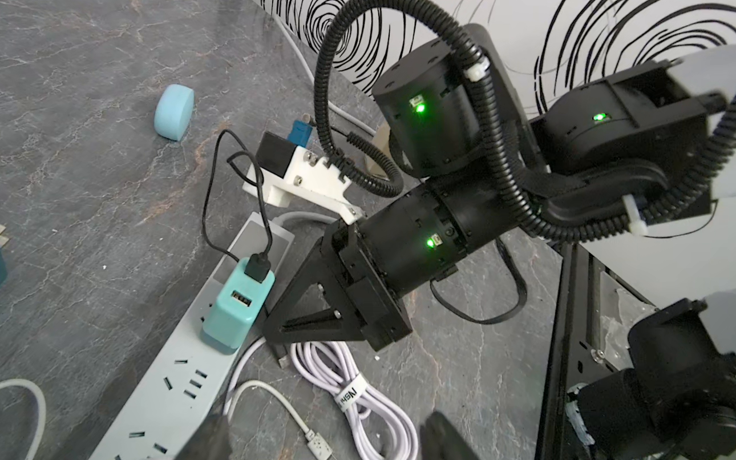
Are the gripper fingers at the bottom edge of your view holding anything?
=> No, nothing is visible between the blurry fingertips except the pale cable lying beyond them.
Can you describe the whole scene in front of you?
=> A black robot arm with green indicator lights reaches over a grey, marble-patterned surface. Below it are a white power strip with a teal USB adapter plugged in, a bundled pale cable and other loose cords. A light blue rounded object sits further away, and a white surface with black swirling lines is at the top.
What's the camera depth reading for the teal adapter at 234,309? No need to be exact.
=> Close to 22 cm.
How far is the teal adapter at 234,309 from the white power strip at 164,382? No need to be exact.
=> Straight line: 6 cm.
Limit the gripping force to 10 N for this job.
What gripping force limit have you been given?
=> 10 N
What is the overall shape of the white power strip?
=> It is a long, narrow rectangular bar.
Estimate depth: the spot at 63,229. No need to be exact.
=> 27 cm, roughly.
